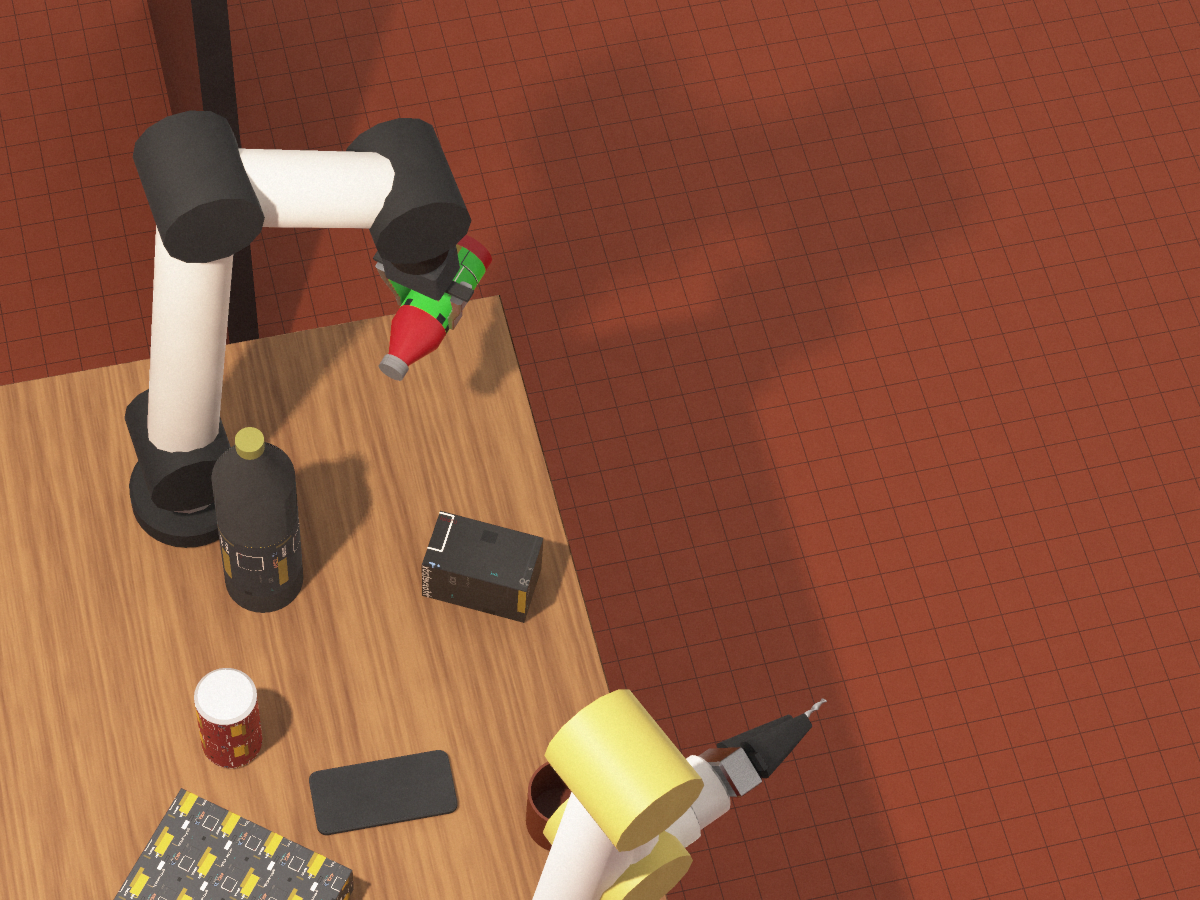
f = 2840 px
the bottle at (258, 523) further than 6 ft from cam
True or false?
True.
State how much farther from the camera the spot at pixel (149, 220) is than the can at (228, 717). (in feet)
Something like 4.9 ft.
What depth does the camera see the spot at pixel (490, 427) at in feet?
The camera is 10.9 ft from the spot at pixel (490, 427).
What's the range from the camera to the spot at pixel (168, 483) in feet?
About 10.2 ft from the camera.
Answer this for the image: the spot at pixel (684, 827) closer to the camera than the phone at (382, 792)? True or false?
True.
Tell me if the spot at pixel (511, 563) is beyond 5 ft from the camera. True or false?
True.
